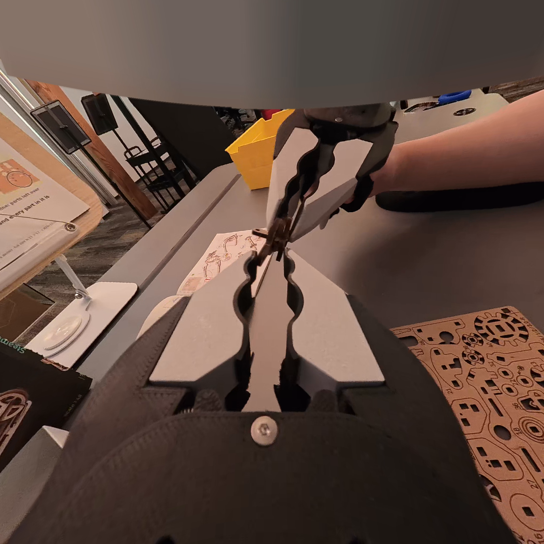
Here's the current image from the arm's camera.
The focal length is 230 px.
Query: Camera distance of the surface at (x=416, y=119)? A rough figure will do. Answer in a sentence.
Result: From where the picture was taken, the surface at (x=416, y=119) is about 52 centimeters away.
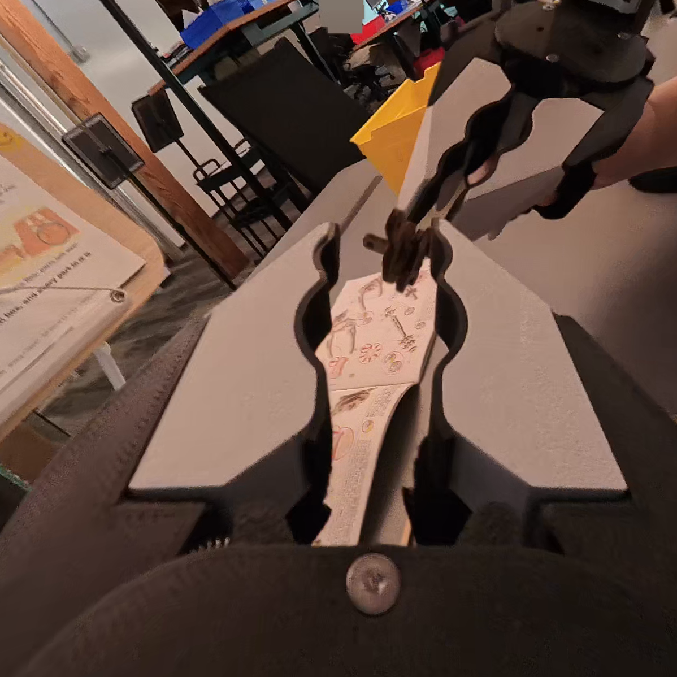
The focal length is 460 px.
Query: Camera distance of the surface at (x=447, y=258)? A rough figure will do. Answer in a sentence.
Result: From where the picture was taken, the surface at (x=447, y=258) is about 11 centimeters away.
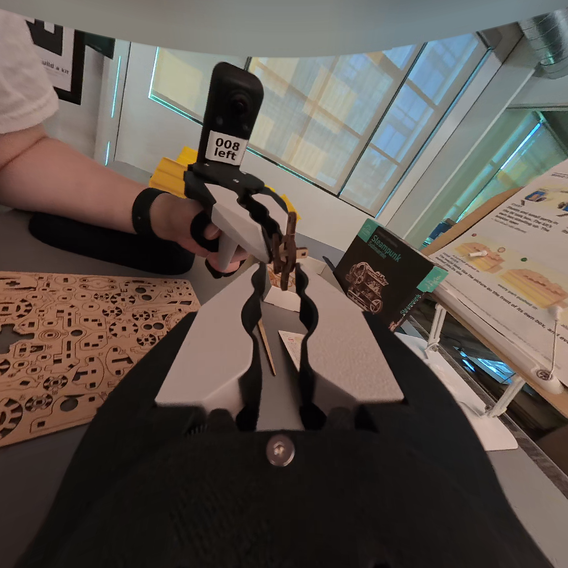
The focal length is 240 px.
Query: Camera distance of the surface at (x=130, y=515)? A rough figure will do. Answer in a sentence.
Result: From where the picture was taken, the surface at (x=130, y=515) is about 4 centimeters away.
